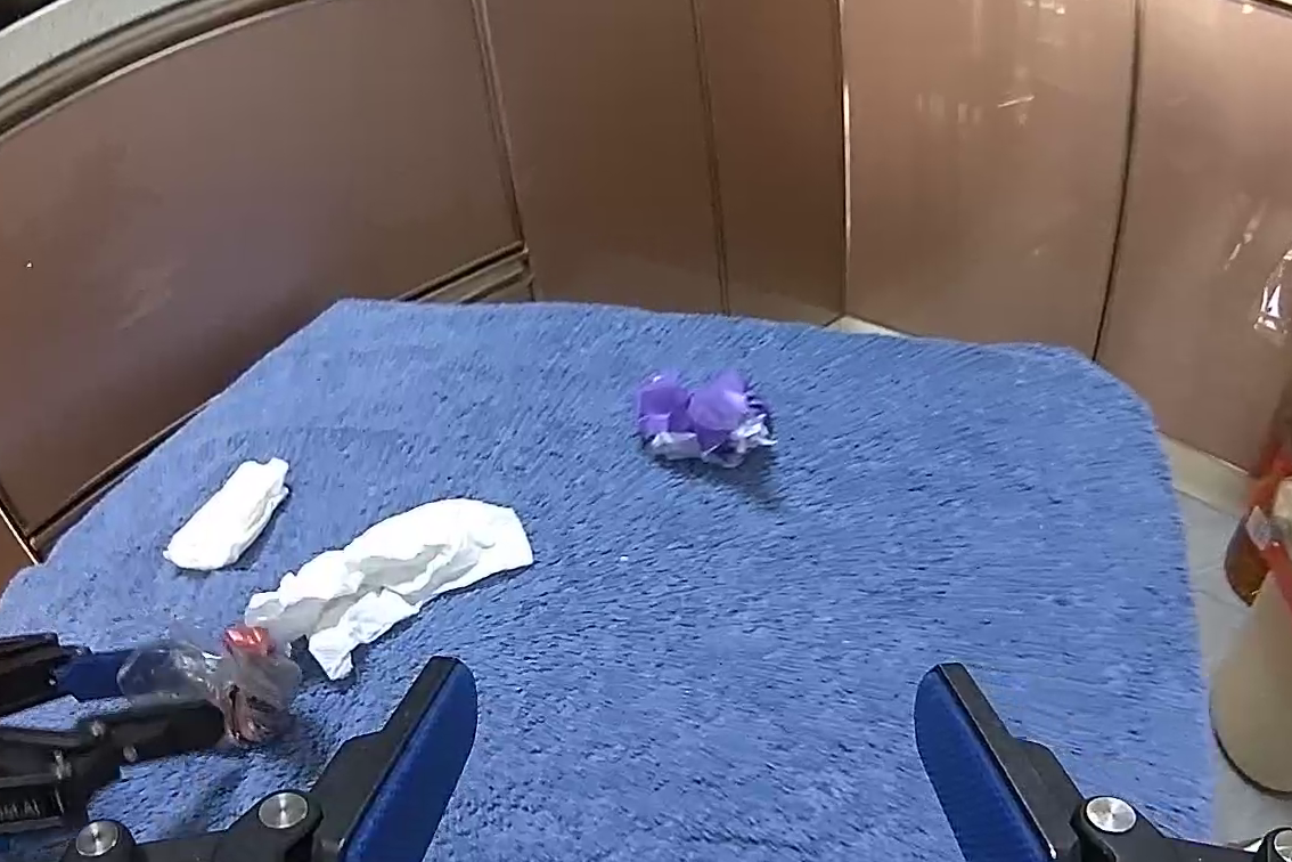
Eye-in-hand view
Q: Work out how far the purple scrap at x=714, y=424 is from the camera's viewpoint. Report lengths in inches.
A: approx. 11.0 in
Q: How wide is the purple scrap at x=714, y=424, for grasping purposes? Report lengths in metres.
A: approx. 0.032 m
